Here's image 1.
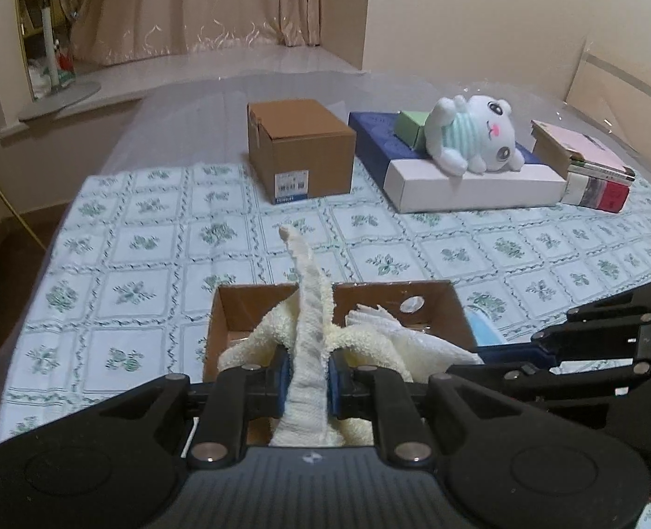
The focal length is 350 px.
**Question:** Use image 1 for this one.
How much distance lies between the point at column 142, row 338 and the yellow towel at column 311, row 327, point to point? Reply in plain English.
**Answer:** Around 24.8 centimetres.

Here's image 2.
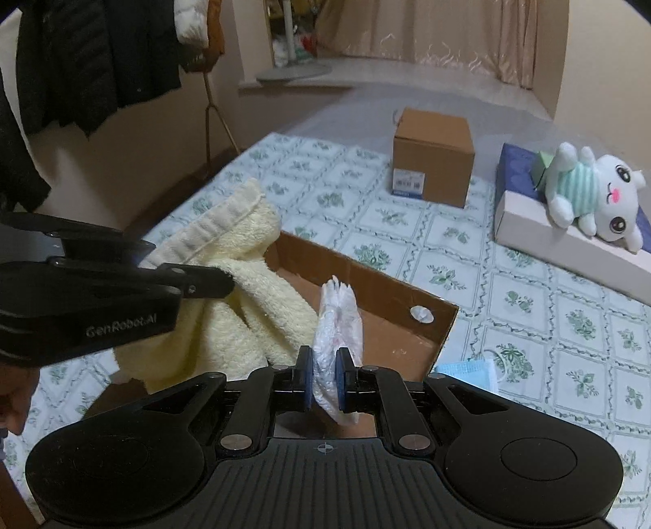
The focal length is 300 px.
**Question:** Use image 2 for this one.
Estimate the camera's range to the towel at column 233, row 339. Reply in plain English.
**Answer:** 18.1 centimetres.

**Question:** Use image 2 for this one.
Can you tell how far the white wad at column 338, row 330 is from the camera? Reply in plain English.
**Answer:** Somewhere near 14.1 centimetres.

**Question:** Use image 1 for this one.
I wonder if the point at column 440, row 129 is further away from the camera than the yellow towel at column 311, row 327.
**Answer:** Yes.

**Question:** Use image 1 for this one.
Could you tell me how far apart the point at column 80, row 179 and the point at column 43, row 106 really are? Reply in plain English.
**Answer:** I'd say 36.7 centimetres.

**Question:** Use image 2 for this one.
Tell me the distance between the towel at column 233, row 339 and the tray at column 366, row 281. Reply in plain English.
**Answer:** I'd say 15.3 centimetres.

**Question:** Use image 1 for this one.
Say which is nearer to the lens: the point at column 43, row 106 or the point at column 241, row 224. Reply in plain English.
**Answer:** The point at column 241, row 224 is closer.

